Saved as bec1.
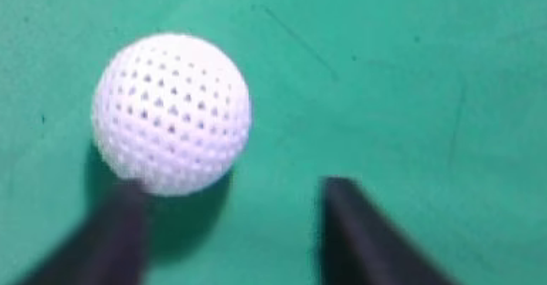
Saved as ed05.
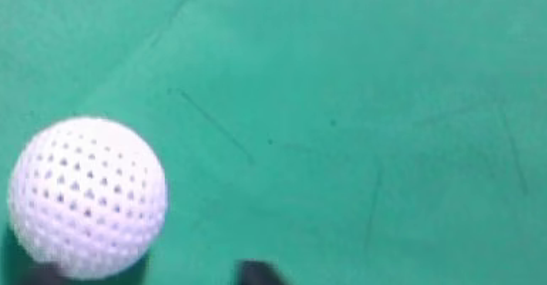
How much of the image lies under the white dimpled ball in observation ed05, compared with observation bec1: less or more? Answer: Less
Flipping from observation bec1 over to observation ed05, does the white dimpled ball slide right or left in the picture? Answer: Left
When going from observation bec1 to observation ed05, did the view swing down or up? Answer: Up
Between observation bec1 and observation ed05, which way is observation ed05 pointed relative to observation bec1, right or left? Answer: Right
